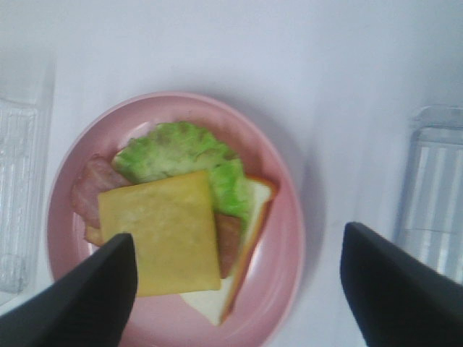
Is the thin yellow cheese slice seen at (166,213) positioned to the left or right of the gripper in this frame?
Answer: Left.
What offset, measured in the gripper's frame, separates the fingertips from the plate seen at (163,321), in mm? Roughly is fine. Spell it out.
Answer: Fifty-two millimetres left; one hundred fifty-one millimetres down; one hundred twenty-five millimetres forward.
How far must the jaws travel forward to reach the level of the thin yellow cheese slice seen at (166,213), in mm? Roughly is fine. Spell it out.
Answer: One hundred twenty-four millimetres.
